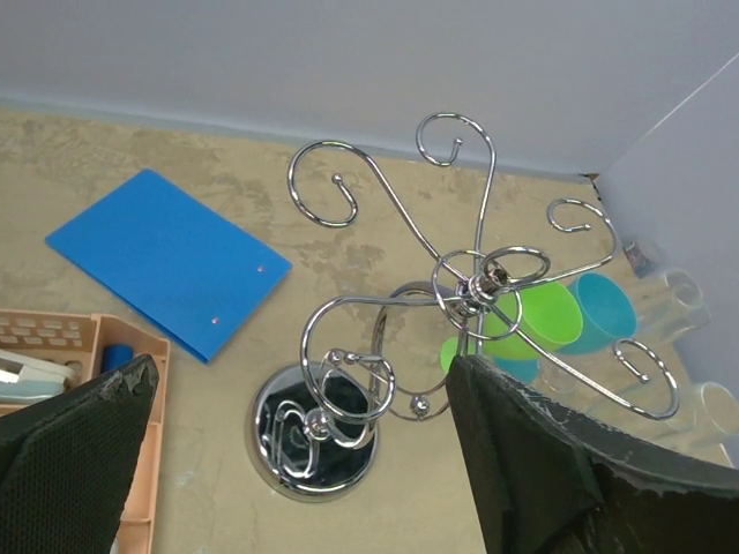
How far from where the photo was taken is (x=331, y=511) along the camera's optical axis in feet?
1.644

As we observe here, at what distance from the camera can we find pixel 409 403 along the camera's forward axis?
0.594 m

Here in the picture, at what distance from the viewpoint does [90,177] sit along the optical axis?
1.893ft

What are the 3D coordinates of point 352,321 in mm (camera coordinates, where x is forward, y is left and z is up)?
(623, 22, -56)

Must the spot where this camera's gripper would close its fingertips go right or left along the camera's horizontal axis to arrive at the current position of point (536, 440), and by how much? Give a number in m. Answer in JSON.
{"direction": "right", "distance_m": 0.048}

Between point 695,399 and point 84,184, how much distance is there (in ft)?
2.379

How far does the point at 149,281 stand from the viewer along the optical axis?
0.533 metres

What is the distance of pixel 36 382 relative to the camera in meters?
0.416

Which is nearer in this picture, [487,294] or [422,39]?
[487,294]

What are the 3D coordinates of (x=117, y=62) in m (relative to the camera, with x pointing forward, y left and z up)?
(0.591, 0.311, 0.264)

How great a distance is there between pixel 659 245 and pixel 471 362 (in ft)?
3.107

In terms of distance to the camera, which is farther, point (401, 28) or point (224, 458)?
point (401, 28)

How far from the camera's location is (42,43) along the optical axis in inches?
21.59

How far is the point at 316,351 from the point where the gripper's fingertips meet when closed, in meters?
0.443

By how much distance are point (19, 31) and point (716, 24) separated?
36.93 inches

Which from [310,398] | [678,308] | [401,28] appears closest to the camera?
[310,398]

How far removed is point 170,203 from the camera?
0.594m

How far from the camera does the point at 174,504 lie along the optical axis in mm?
445

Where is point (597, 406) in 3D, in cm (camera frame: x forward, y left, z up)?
(71.4, -32.0, -18.3)

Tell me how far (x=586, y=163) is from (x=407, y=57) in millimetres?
501

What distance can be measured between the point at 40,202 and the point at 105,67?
19.0cm

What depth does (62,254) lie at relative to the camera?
0.515 meters

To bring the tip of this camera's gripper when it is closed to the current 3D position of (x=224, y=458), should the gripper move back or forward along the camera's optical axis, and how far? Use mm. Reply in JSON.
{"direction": "forward", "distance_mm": 336}

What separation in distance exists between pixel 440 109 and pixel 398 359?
408 mm

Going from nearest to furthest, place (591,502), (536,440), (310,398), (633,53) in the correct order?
(591,502) < (536,440) < (310,398) < (633,53)

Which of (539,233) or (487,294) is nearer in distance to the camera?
(487,294)

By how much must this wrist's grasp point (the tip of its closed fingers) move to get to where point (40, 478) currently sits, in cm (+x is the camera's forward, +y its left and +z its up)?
(-6.4, 4.1, -0.9)
